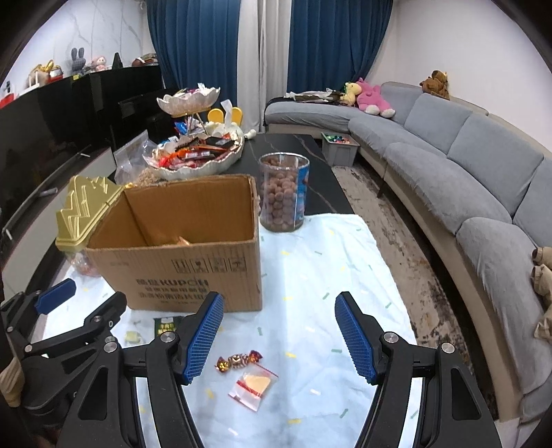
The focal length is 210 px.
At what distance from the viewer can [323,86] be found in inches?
82.66

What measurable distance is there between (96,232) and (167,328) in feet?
0.575

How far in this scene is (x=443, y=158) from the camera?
3.116ft

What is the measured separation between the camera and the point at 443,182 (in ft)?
2.220

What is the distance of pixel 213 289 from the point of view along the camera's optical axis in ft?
0.831

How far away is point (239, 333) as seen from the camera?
0.281 meters

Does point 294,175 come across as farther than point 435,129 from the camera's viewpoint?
No

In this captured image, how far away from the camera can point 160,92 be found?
158.2 centimetres

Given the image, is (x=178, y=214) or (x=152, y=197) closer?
(x=152, y=197)

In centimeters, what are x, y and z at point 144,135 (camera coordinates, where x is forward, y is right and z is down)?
(54.2, -44.7, -33.6)

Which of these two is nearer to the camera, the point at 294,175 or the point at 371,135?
the point at 294,175

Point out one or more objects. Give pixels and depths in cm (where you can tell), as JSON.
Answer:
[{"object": "yellow snack", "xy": [254, 386], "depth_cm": 21.7}, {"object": "brown twist-wrapped candy", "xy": [238, 360], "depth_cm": 23.6}, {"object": "grey sofa", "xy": [466, 165]}]

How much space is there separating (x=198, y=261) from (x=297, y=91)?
8.629 ft

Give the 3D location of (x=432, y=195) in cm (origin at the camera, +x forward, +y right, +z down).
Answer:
(71.2, 64.5, -17.7)

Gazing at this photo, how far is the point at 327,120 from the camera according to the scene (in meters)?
1.630

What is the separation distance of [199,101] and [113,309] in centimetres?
56.0

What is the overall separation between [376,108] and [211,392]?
7.735 ft

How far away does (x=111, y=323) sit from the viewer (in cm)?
10.7
